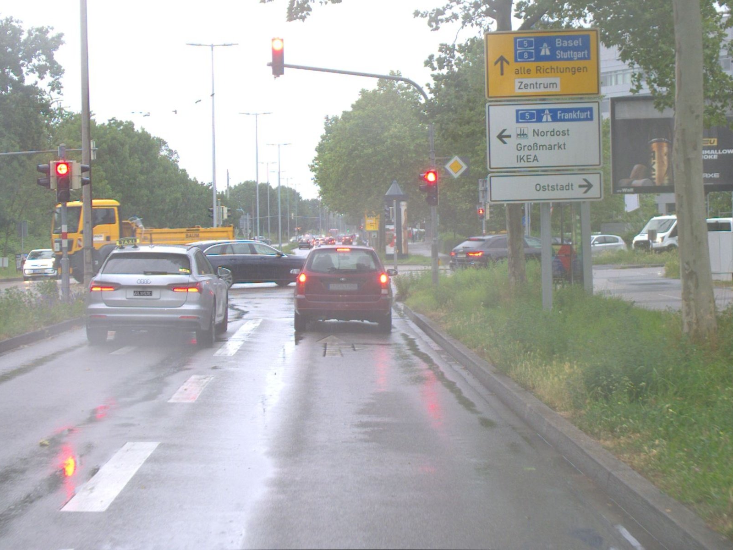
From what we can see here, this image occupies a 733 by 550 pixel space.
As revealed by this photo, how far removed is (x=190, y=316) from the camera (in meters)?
22.1

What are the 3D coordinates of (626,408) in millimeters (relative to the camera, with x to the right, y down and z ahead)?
(2026, 1028, 12236)

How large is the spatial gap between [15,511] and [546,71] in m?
19.3

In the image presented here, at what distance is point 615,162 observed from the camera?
1053 inches

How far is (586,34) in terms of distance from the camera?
87.4 ft

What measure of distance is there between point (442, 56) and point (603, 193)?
359 cm

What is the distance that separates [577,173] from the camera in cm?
2675

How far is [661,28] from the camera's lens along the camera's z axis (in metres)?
26.2

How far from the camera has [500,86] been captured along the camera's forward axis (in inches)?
1057

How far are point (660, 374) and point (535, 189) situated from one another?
48.2 ft

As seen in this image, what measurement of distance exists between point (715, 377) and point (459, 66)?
15012 mm

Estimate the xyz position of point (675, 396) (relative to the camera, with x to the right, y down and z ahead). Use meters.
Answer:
(2.28, 0.89, 11.57)

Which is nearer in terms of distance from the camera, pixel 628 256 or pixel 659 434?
pixel 659 434

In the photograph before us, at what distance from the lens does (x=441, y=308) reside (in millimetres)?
30247

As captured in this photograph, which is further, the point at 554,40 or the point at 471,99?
the point at 471,99

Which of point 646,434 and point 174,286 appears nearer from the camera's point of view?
point 646,434

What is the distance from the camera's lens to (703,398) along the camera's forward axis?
12121mm

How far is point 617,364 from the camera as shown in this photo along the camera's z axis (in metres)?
13.0

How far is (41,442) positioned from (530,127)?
1644cm

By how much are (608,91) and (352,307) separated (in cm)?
567

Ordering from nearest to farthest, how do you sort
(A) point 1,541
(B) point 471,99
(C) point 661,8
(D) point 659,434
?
(A) point 1,541
(D) point 659,434
(C) point 661,8
(B) point 471,99

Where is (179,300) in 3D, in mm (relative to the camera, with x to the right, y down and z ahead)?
(-2664, 357, 22332)

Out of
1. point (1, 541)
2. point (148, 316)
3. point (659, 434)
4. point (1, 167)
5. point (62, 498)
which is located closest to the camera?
point (1, 541)
